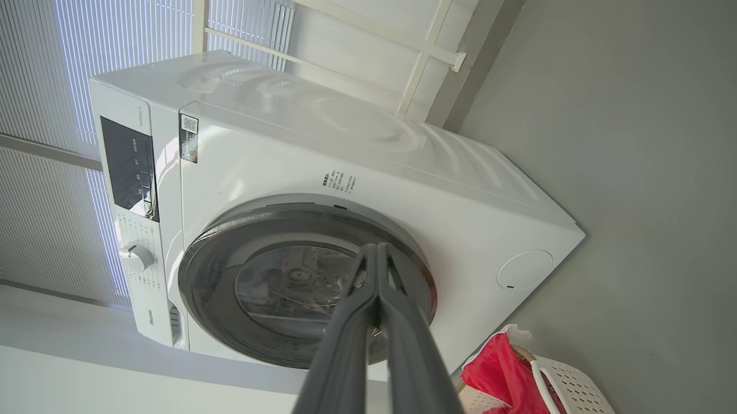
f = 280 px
Work out which of the basket at <575, 385> and the door at <212, 270> is closer to the camera.
The basket
Work out which of the spot at pixel <433, 183> and the spot at pixel <553, 311> is closer to the camera.
The spot at pixel <433, 183>
Work out which of the spot at pixel <136, 155> and the spot at pixel <90, 242> is closer to the camera.
The spot at pixel <136, 155>
How far from the camera would you say the spot at pixel <230, 396> is, in meters?
~1.478 m
